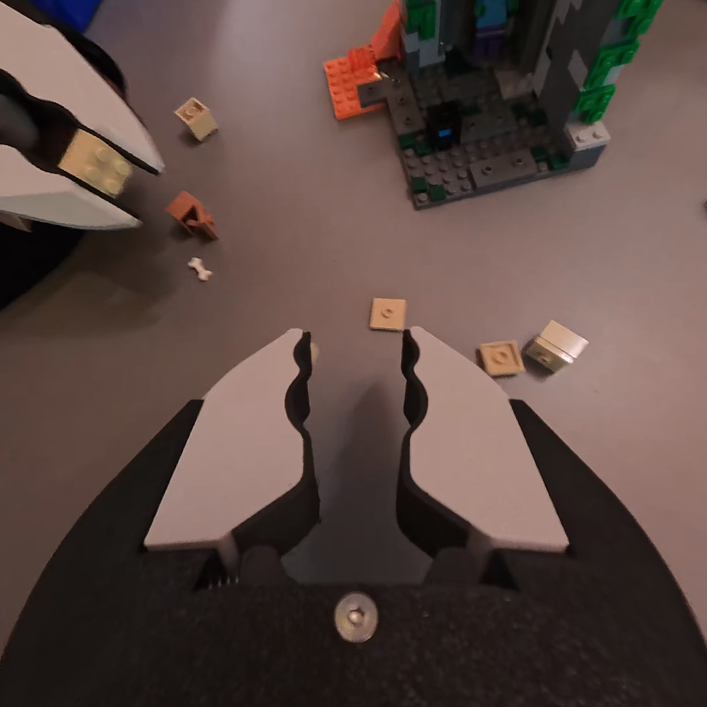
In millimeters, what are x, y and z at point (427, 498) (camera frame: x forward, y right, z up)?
(69, 14, -27)

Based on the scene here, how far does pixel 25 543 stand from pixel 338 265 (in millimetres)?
209

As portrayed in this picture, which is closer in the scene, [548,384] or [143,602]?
[143,602]

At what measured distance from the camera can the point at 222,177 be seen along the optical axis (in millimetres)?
236

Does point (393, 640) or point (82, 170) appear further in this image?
point (82, 170)

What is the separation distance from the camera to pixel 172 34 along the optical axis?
28.8 centimetres

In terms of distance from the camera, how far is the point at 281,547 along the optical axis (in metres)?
0.072

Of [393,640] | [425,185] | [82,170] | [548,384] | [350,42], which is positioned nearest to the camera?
[393,640]

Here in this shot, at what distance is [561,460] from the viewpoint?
7.6 cm

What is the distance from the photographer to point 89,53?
0.535 feet

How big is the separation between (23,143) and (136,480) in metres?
0.203

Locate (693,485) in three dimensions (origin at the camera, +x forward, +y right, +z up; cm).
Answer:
(14.6, 13.6, -5.3)

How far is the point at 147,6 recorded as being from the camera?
0.304 m

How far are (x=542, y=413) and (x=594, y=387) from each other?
0.026 m

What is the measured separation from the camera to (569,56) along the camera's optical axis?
6.90 inches

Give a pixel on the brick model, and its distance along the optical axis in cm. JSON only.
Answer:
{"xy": [502, 74], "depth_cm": 21.7}

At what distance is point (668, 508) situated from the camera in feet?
0.474

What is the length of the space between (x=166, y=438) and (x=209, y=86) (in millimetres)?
282

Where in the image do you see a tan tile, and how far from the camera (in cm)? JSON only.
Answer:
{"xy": [388, 313], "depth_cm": 18.6}
